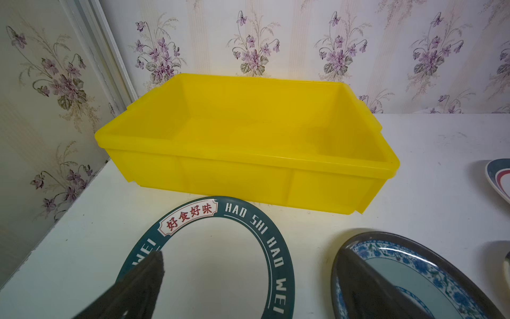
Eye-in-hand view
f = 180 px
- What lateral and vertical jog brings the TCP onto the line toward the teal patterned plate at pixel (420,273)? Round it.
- 0.19 m right, then 0.11 m down
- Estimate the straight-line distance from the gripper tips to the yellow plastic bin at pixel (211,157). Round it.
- 0.14 m
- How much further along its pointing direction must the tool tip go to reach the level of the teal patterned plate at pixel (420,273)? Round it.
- 0.06 m
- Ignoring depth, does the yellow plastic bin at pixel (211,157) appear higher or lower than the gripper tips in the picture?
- higher
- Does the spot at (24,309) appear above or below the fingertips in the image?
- below
